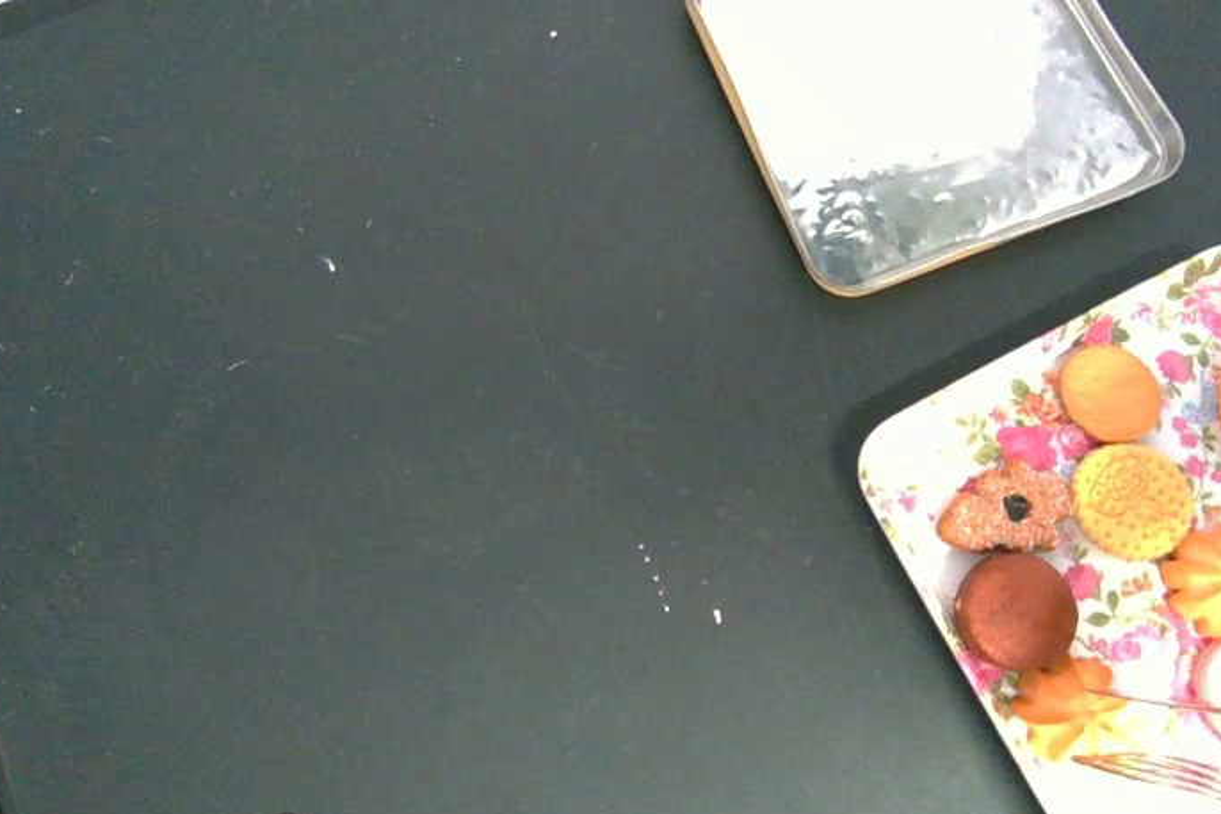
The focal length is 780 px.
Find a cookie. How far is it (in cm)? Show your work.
Pixel: (1134, 503)
Opposite edges: (1074, 502), (1193, 502)
Size in pixels = 1193 - 1074 = 119 px
Actual size: about 4.9 cm
Depth = focal length * actual size / size in pixels = 780 * 4.9 / 119 = 32.1 cm
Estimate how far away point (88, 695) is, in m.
0.300
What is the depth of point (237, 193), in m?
0.349
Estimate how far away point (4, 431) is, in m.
0.324
